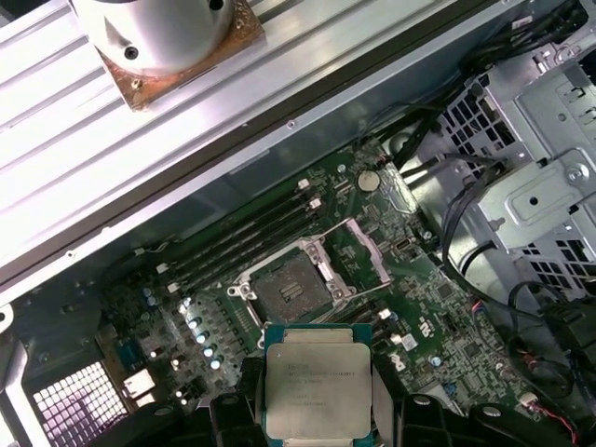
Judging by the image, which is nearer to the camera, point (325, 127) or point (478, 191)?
point (325, 127)

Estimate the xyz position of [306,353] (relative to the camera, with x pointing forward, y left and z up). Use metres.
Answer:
(0.150, -0.004, -0.051)

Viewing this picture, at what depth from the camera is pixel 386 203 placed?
345 mm

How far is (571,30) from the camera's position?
0.239 meters

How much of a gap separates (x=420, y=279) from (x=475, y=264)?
0.060 meters

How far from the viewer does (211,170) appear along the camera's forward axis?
0.198m

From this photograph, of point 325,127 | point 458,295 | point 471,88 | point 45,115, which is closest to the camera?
point 325,127

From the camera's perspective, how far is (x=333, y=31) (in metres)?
0.373

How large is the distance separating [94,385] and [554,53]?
407 mm

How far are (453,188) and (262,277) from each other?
7.97 inches

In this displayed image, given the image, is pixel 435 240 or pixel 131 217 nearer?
pixel 131 217

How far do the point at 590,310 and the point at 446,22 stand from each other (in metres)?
0.224

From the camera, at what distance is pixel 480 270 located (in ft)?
1.152

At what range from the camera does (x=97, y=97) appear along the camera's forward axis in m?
0.372

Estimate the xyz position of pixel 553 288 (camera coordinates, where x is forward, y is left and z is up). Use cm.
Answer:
(32.8, -23.1, -5.5)

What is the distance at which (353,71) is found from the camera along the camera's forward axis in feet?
0.654

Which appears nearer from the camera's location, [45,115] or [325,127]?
[325,127]

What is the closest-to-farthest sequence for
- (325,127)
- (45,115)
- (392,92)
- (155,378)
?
(325,127) → (392,92) → (155,378) → (45,115)

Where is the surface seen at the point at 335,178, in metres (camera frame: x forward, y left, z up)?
(0.347, -0.037, 0.046)

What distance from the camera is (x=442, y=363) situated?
334 mm

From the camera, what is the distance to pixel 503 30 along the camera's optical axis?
267 millimetres

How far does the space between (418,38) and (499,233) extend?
146mm

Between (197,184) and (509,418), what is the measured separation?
167 mm
